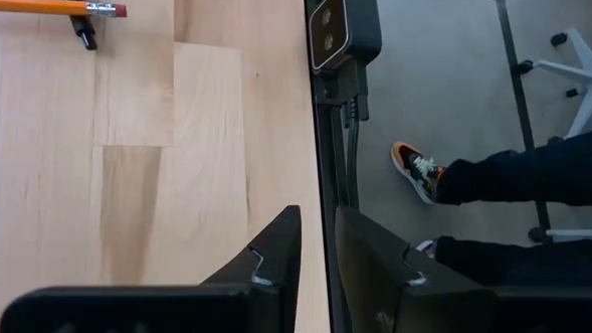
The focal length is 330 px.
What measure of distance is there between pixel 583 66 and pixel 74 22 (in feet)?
7.326

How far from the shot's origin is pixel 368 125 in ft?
4.033

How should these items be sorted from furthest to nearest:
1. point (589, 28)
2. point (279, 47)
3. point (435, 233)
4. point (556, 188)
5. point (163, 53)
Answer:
point (589, 28), point (435, 233), point (556, 188), point (279, 47), point (163, 53)

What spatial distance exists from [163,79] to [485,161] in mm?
1000

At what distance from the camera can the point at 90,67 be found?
7.44 inches

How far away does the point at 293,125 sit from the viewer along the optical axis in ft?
0.747

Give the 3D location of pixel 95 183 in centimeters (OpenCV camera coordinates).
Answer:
(-11.1, 0.9, 17.9)

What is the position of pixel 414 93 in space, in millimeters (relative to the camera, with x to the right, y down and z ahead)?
(488, -302, 1339)

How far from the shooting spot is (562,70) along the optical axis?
62.74 inches

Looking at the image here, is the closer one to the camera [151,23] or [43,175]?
[43,175]

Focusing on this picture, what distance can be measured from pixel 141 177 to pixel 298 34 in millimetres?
149

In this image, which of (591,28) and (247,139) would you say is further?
(591,28)

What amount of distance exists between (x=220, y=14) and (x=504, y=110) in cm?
164.4

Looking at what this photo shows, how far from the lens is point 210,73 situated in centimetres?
21.3

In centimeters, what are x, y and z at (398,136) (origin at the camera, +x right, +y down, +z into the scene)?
(39.8, -11.7, 126.5)

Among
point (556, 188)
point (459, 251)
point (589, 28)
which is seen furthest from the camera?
point (589, 28)

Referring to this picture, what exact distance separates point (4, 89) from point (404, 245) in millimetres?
215

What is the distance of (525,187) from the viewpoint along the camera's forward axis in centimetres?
83.4

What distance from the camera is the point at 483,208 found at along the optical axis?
4.396ft

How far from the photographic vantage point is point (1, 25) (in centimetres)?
17.7

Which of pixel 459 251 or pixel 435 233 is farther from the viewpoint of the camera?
pixel 435 233

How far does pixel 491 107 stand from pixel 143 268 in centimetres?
166.4

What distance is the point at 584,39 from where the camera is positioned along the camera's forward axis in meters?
1.845
